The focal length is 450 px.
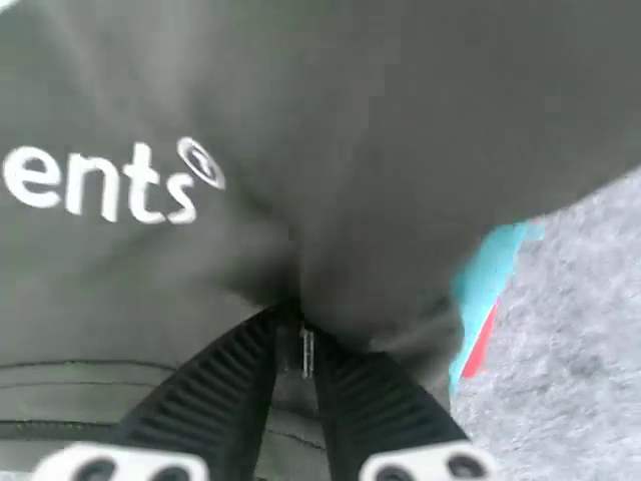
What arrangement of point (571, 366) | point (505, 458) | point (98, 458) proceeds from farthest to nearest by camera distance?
point (505, 458)
point (571, 366)
point (98, 458)

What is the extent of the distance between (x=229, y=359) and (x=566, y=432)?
0.593 feet

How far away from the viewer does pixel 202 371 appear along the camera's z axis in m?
0.099

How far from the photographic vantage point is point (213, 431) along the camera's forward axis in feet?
0.276

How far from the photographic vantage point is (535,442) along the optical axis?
0.213 meters

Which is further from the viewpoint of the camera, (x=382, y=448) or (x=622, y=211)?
(x=622, y=211)

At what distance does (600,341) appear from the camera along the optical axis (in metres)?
0.190

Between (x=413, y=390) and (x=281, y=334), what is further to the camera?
(x=281, y=334)

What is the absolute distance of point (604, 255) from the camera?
174 mm

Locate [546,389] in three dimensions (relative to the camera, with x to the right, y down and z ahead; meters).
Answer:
(0.095, 0.066, 0.201)

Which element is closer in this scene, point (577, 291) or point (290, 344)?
point (290, 344)

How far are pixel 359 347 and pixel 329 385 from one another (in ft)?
0.054

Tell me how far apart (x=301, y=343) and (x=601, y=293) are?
0.130 meters

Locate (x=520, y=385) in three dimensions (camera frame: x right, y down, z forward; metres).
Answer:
(0.083, 0.064, 0.200)

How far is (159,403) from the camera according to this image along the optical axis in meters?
0.088

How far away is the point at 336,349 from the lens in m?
0.112

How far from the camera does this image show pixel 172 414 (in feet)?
0.282

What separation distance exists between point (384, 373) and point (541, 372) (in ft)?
0.417

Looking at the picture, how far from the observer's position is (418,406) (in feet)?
0.298

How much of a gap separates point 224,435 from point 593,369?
0.175 meters

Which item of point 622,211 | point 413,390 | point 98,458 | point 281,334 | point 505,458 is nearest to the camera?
point 98,458

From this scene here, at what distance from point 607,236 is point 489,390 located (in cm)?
8.2

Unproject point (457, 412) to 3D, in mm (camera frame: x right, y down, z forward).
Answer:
(58, 78, 207)
